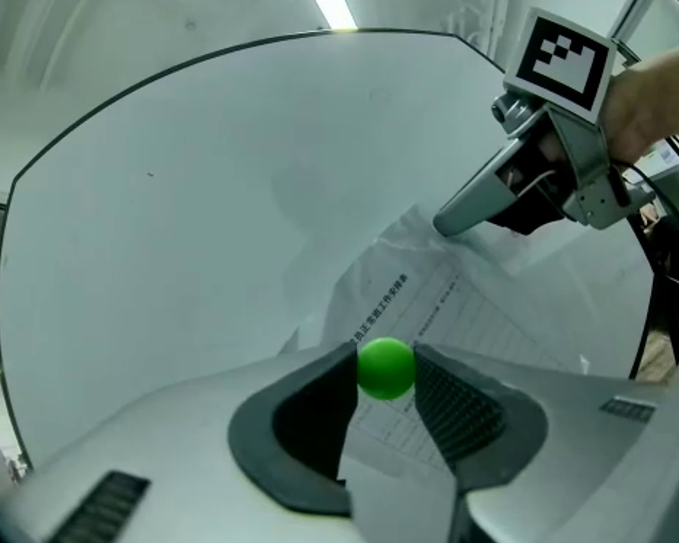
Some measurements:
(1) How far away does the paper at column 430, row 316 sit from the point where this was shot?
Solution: 18.1 cm.
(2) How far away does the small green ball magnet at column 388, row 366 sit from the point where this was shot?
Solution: 10.2 cm.
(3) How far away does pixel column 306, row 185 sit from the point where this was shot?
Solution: 20.9 cm.
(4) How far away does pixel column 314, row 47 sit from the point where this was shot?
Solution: 27.5 cm.
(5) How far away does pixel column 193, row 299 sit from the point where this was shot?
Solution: 18.1 cm.
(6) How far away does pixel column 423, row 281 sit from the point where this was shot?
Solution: 18.7 cm.
